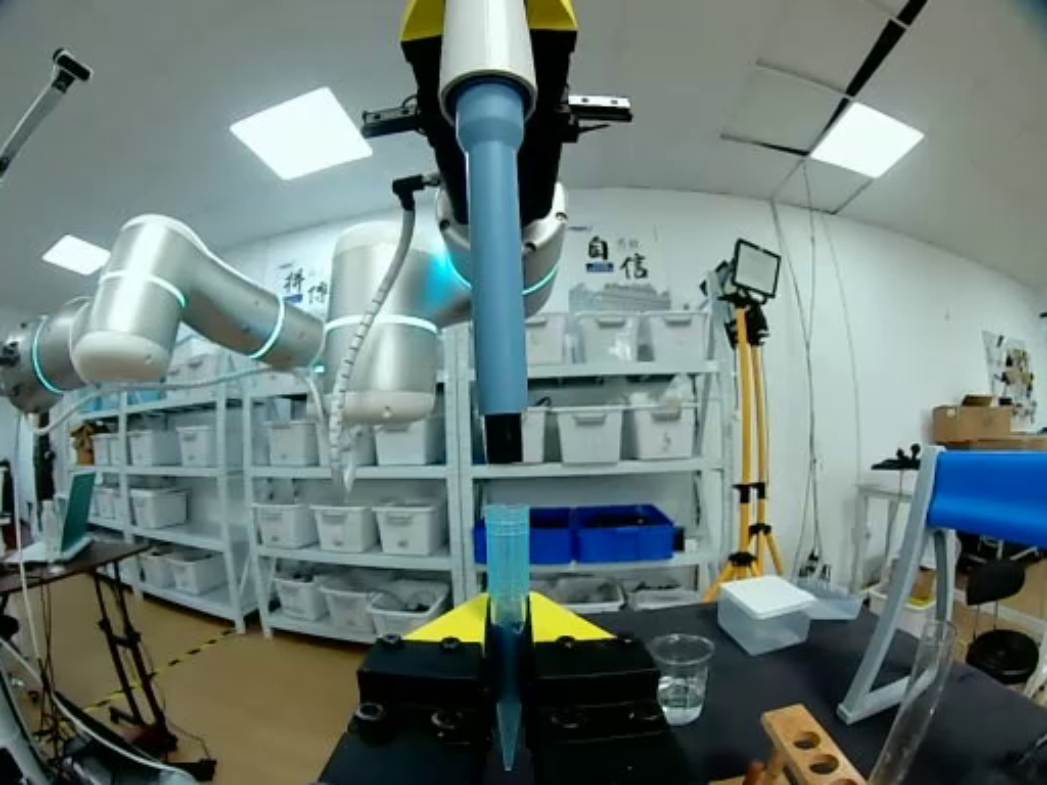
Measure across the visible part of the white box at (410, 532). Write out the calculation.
True size ≈ 26.1 cm
Endpoints: (410, 499), (410, 555)
Size in pixels = 555 − 499 = 56 px
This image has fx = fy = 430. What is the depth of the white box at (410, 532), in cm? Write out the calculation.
Distance = focal length × true size / size in pixels = 430 × 26.1 / 56 = 200.4 cm
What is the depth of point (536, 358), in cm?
182.9
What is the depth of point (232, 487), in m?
2.388
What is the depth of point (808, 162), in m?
1.706
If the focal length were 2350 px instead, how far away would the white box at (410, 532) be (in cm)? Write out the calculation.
Distance = focal length × true size / size in pixels = 2350 × 26.1 / 56 = 1095.3 cm
